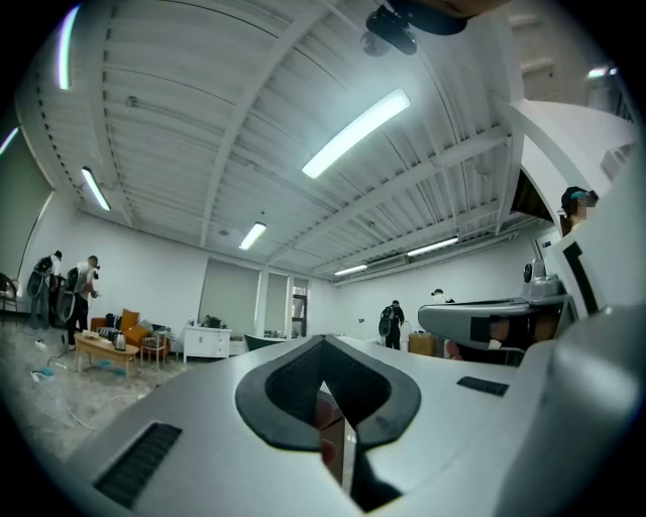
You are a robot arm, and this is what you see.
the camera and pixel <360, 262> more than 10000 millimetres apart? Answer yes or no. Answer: No.
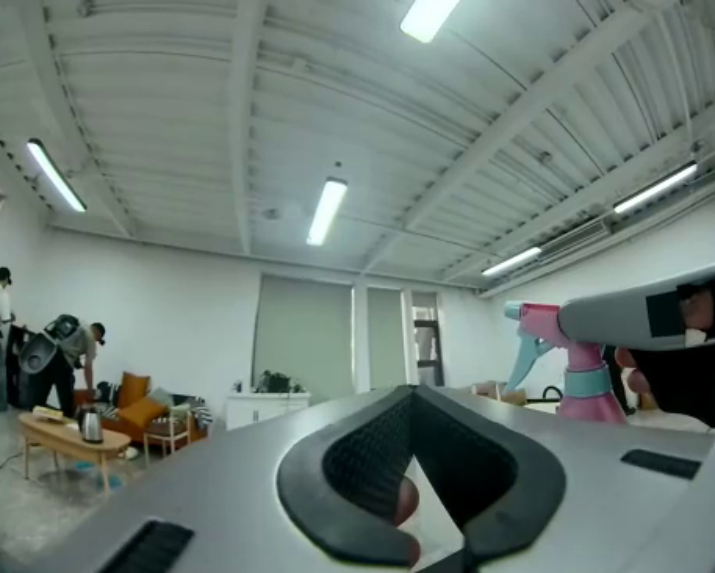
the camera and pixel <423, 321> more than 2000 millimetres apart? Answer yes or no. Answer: Yes.
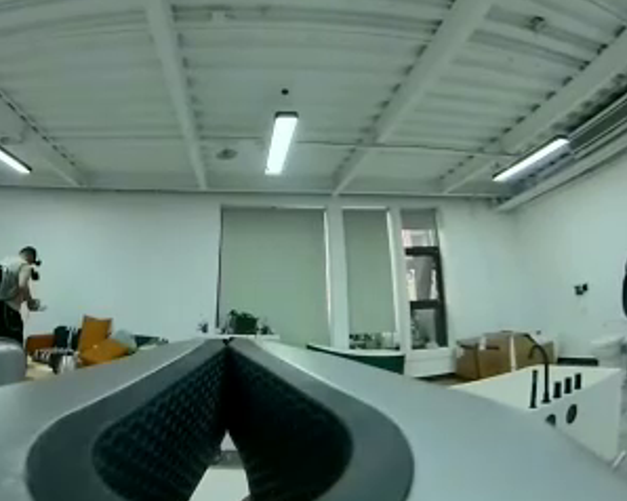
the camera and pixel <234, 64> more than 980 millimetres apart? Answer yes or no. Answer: Yes.
